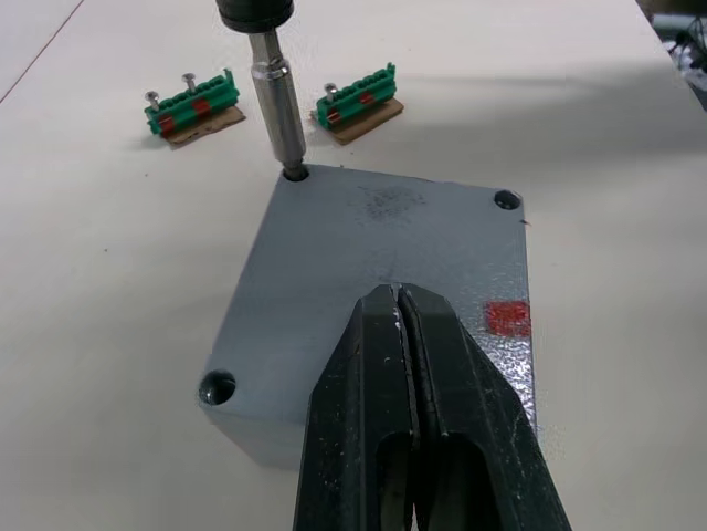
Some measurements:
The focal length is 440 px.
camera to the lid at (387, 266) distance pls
The z-distance from the camera to the lid at (387, 266) is 112 mm.

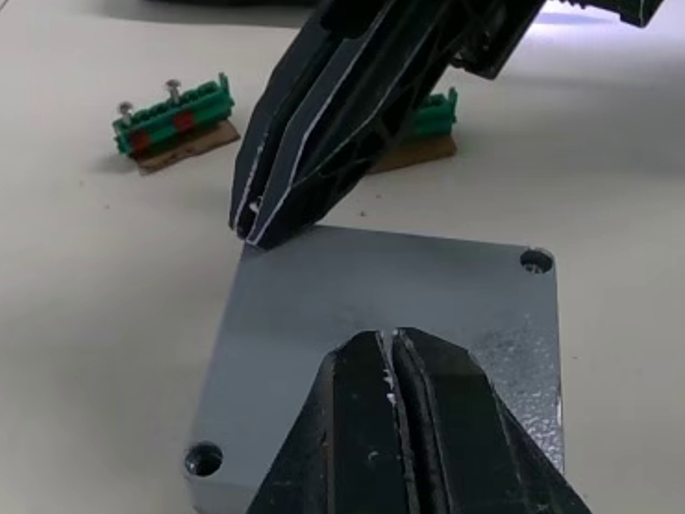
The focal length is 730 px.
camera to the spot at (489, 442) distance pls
The z-distance from the camera to the spot at (489, 442) is 68 mm.

